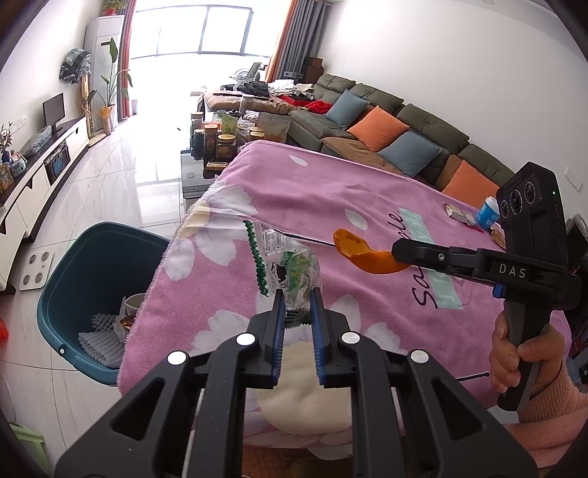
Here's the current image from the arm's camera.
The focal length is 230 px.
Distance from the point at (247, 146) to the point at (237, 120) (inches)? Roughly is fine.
30 inches
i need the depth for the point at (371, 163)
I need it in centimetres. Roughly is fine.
139 centimetres
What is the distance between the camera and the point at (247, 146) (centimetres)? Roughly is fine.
38 centimetres
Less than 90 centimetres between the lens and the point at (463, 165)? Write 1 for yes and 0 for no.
0
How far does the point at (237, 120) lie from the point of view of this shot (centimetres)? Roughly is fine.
98 centimetres
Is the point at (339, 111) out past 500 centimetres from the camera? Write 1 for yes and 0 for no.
0
